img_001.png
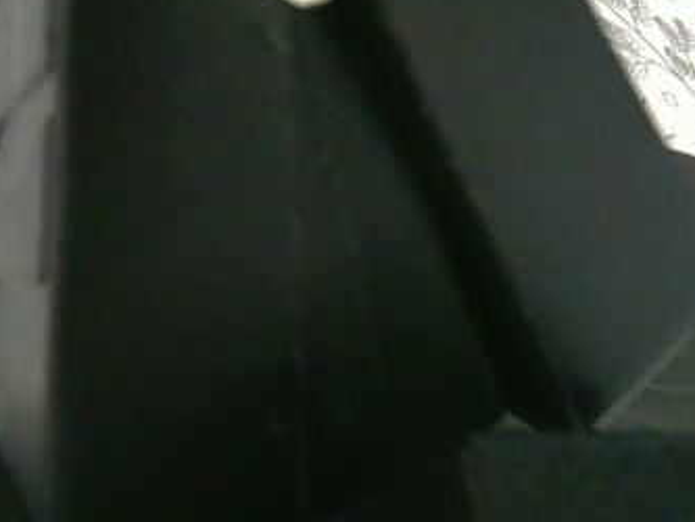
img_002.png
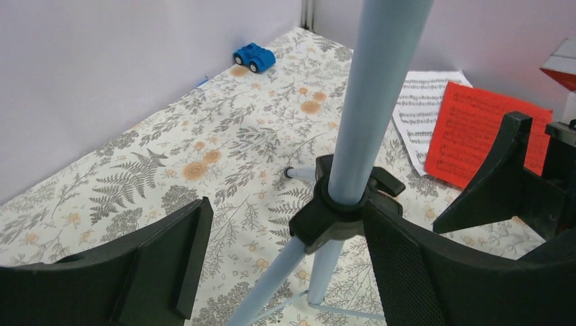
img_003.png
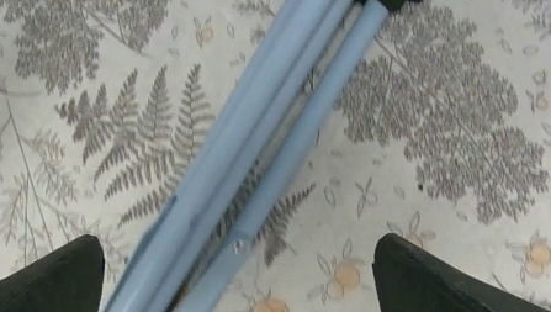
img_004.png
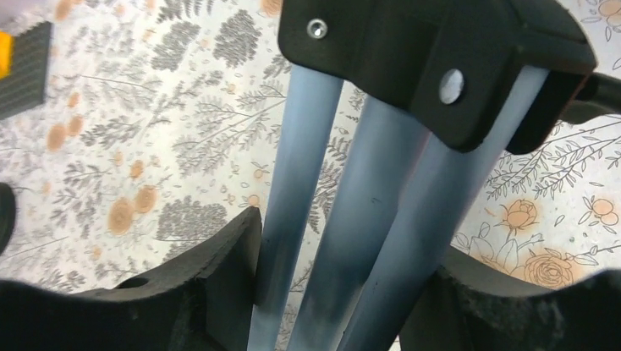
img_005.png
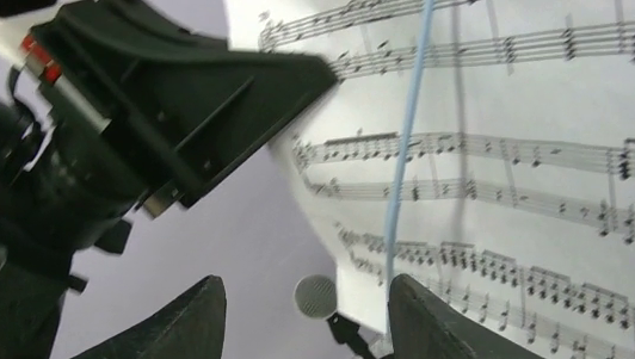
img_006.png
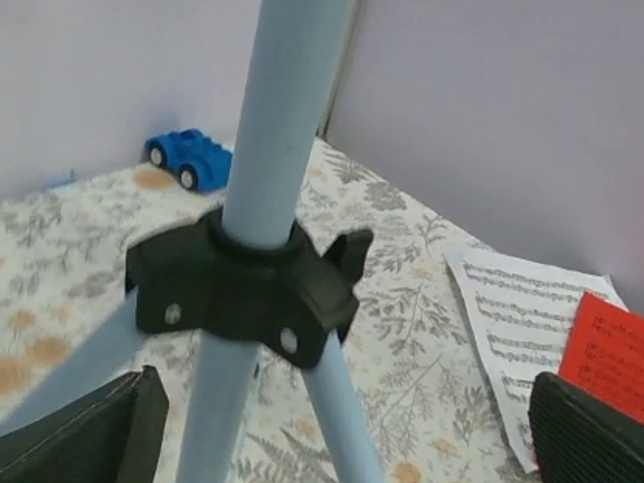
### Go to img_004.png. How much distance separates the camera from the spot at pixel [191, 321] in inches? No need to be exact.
3 inches

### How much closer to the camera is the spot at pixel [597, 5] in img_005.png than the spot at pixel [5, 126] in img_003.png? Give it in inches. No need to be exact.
7 inches

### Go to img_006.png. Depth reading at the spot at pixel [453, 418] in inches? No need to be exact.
20 inches

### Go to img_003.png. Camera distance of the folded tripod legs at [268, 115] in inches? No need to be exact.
10 inches

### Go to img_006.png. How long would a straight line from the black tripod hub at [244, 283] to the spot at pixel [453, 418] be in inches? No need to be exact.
15 inches

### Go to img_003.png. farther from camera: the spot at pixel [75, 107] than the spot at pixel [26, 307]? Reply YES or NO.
YES

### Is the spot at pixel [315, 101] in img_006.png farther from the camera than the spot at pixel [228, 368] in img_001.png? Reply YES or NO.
YES

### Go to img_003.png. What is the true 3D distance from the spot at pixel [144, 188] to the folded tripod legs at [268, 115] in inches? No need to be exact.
3 inches

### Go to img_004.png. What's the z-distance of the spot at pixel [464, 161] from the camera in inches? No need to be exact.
3 inches

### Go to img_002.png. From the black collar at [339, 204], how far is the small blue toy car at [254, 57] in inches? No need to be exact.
23 inches

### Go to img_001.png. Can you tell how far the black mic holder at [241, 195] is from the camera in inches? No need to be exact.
2 inches

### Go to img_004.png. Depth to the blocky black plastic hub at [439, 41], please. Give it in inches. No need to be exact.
3 inches

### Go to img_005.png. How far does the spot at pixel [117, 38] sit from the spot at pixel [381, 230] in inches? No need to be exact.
6 inches

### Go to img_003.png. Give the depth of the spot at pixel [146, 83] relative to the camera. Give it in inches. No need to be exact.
12 inches

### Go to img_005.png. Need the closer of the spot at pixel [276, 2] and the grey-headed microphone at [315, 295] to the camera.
The spot at pixel [276, 2]

